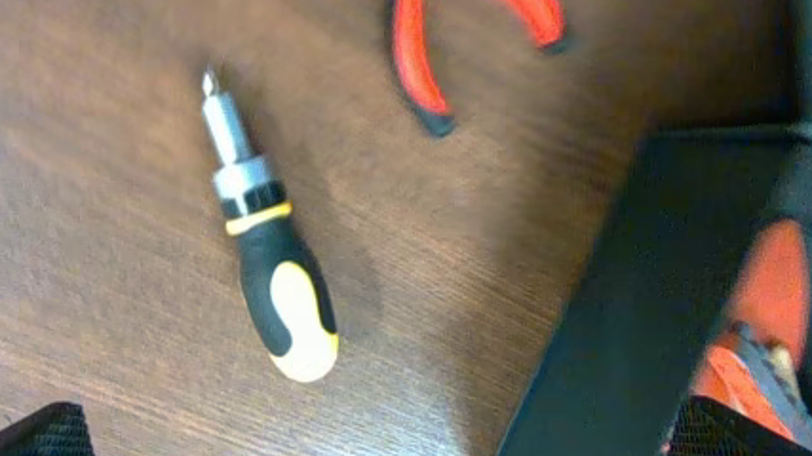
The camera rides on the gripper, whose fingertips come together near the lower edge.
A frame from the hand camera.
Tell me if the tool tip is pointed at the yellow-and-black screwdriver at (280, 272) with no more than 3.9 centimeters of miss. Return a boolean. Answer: False
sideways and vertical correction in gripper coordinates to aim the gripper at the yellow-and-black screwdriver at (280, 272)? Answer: Left 3.7 centimeters, down 4.3 centimeters
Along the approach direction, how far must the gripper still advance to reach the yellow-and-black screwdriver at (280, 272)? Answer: 11.8 centimeters
